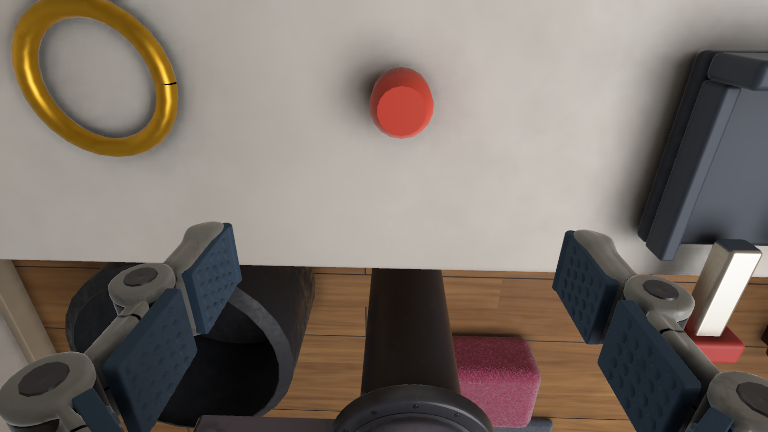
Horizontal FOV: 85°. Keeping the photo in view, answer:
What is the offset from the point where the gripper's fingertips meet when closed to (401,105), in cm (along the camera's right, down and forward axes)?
(0.8, -8.8, 14.6)

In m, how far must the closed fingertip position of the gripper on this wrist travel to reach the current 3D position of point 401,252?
0.25

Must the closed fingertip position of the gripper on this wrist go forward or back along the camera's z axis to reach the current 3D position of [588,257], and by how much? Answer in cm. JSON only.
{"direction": "back", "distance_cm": 2.1}

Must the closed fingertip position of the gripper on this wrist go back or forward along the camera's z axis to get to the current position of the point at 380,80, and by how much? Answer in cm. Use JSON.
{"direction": "forward", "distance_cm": 15.6}

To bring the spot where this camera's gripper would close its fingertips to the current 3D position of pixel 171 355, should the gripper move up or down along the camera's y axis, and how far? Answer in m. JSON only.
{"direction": "down", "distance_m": 0.021}

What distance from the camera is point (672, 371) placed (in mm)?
83

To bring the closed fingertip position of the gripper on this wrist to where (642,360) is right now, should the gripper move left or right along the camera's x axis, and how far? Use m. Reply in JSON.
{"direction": "right", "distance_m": 0.053}

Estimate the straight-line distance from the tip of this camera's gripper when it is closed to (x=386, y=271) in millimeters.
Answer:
485

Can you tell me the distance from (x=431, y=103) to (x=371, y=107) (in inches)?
1.66

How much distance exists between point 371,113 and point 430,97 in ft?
0.14

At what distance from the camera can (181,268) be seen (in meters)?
0.11

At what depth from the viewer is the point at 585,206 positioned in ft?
1.19

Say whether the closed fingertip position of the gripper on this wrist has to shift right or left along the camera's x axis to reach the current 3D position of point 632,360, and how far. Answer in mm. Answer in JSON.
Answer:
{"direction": "right", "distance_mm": 53}

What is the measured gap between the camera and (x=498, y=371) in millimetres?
1368

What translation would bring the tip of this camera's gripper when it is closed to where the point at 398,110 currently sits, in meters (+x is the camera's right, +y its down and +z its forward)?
(0.006, -0.085, 0.147)

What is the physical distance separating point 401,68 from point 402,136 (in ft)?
0.17

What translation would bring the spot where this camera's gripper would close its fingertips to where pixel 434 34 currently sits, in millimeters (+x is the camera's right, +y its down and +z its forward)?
(32, -144, 163)

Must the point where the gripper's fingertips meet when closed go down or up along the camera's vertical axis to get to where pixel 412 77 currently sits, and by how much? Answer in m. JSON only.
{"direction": "up", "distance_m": 0.107}

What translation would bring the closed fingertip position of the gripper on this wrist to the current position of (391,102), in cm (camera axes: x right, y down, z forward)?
(0.1, -9.0, 14.5)

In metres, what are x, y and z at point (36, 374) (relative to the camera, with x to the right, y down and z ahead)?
(-0.065, 0.030, 0.079)
